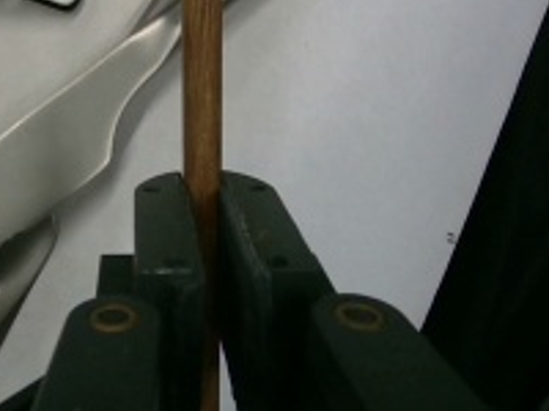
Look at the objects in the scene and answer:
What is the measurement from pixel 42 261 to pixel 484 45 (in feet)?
0.454

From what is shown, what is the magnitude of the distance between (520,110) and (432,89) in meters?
0.076

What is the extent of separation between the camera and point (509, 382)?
0.704 ft

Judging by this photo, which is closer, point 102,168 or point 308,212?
point 102,168

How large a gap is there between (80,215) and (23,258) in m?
0.018

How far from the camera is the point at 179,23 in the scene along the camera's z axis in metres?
0.148

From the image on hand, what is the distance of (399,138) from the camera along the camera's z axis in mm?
172

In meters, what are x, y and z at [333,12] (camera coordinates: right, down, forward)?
(0.016, -0.055, 0.172)

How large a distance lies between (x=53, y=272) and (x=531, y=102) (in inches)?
7.40

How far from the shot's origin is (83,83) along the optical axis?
0.439 ft

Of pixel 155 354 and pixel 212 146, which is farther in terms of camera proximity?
pixel 212 146

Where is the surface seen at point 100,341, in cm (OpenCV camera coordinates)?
(-1.9, 1.5, 6.4)

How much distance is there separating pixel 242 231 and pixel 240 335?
0.048 ft

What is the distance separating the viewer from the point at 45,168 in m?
0.127

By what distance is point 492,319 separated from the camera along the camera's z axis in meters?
0.214

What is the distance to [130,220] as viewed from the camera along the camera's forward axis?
0.146m

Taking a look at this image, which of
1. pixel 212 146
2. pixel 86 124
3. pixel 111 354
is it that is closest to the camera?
pixel 111 354

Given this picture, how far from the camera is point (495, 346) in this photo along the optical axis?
8.22 inches

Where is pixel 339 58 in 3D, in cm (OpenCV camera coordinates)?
(1.7, -4.1, 17.0)

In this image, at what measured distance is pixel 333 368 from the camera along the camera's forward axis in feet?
0.219

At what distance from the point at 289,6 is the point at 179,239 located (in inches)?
4.17

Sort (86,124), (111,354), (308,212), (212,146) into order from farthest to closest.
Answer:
(308,212) > (86,124) > (212,146) > (111,354)
